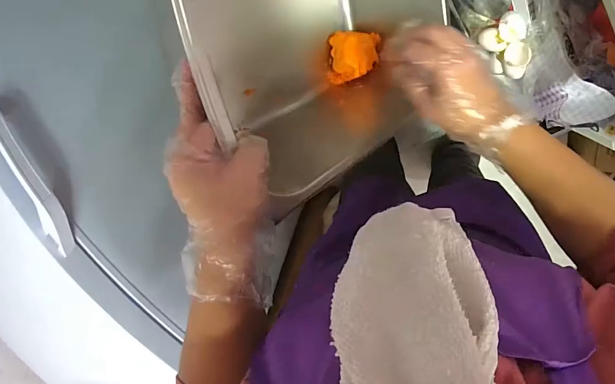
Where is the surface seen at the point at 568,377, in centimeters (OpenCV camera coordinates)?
(12.3, 9.2, 13.3)

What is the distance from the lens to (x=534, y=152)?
282mm

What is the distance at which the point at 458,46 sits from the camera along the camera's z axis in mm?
298

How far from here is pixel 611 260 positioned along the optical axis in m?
0.233

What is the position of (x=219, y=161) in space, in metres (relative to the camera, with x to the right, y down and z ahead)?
(-0.060, -0.021, 0.248)

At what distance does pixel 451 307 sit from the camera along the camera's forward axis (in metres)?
0.149

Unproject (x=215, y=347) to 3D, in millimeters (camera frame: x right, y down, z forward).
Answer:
(-78, 117, 271)

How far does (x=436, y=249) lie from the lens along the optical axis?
17.6 centimetres

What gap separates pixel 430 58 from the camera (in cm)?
29.8

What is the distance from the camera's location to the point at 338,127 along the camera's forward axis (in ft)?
1.657

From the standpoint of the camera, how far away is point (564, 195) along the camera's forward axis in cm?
27.1

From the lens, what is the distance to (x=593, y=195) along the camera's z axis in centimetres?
25.8
